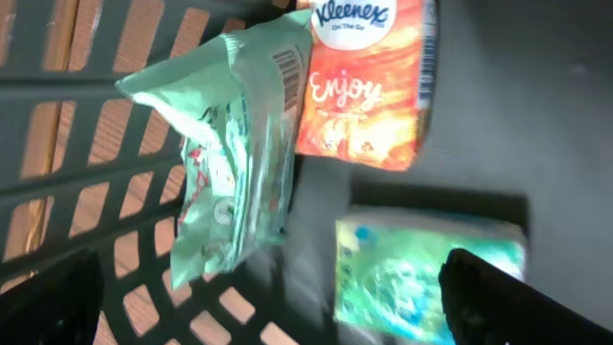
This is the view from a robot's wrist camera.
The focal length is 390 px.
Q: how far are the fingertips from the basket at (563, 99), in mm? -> It's 138 mm.
